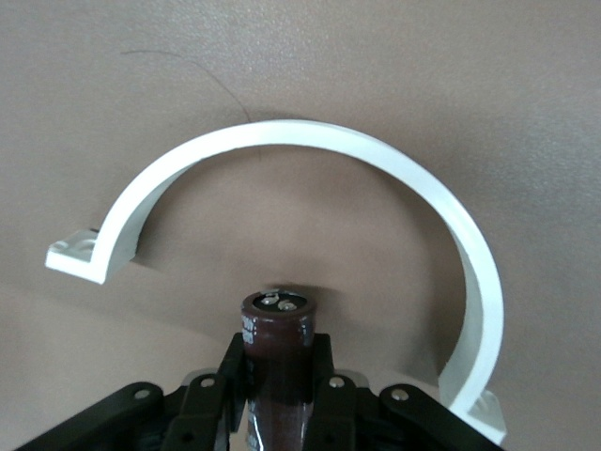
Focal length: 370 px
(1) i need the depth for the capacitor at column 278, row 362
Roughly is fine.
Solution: 0.14 metres
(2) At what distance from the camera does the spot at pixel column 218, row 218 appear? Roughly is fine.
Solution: 0.15 metres
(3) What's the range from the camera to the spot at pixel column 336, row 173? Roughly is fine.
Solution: 0.14 metres
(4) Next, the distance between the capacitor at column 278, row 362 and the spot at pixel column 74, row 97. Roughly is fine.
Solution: 0.13 metres
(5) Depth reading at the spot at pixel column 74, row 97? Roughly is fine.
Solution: 0.14 metres
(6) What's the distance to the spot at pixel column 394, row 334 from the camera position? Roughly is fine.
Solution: 0.16 metres
